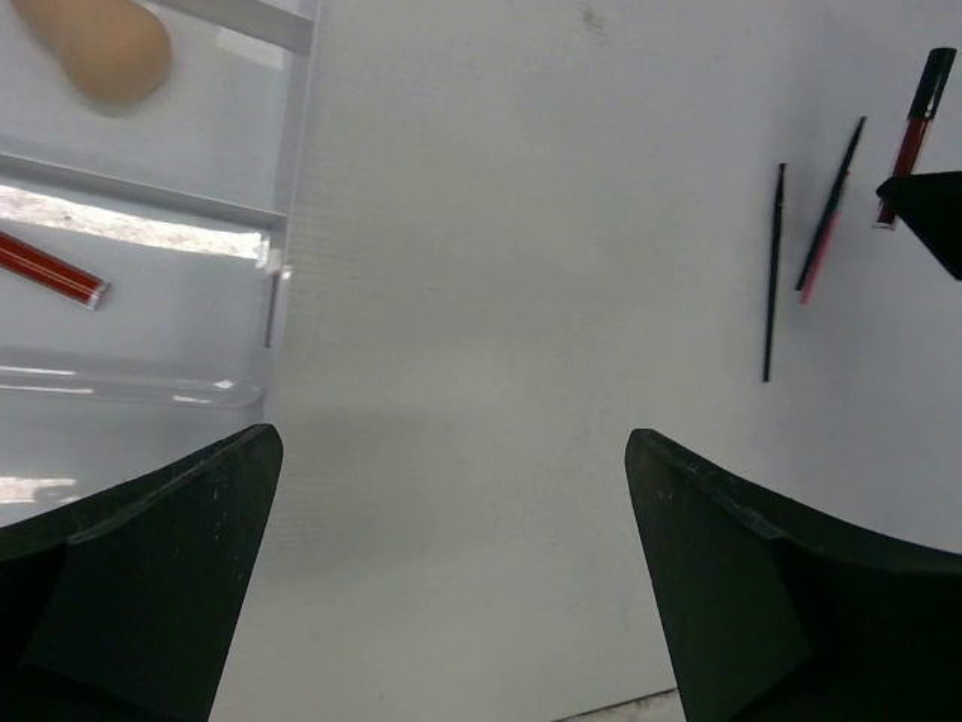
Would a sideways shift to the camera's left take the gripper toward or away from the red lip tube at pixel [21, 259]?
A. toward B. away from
A. toward
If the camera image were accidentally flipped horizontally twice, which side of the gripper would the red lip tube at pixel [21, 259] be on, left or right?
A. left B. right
A. left
